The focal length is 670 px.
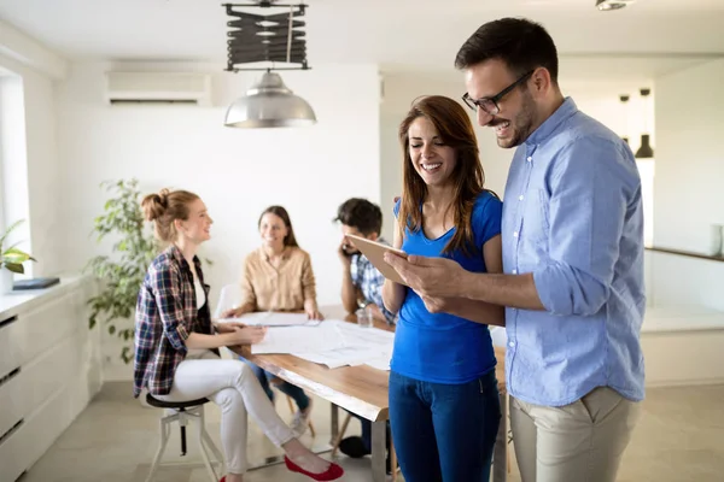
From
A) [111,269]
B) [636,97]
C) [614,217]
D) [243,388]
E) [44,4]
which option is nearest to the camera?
[614,217]

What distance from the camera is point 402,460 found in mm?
1749

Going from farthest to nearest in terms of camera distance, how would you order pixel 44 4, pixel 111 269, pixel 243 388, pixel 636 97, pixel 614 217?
pixel 636 97, pixel 111 269, pixel 44 4, pixel 243 388, pixel 614 217

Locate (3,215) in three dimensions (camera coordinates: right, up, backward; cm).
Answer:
(-236, 17, -440)

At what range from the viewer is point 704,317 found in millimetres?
4938

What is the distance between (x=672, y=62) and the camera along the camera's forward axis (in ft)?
17.0

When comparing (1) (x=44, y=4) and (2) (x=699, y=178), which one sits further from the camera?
(2) (x=699, y=178)

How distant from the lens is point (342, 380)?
236 centimetres

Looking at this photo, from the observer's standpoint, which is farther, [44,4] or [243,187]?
[243,187]

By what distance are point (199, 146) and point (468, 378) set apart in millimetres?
4070

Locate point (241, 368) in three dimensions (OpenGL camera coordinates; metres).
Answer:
(-0.53, -0.56, -2.94)

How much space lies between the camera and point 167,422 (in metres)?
3.08

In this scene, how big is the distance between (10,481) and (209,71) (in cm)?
320

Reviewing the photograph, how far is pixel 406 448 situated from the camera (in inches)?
67.6

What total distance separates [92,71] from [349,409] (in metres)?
4.01

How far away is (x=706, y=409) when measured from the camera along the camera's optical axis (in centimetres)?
441

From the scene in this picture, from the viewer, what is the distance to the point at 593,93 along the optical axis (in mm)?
5945

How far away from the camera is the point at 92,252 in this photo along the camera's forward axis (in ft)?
17.0

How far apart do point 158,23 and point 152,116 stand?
1.35 m

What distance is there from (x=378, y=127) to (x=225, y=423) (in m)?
3.09

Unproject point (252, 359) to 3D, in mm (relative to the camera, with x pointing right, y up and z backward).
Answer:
(-454, -494, -2783)

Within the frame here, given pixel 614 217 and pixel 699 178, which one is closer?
pixel 614 217

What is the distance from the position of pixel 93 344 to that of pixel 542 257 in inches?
175
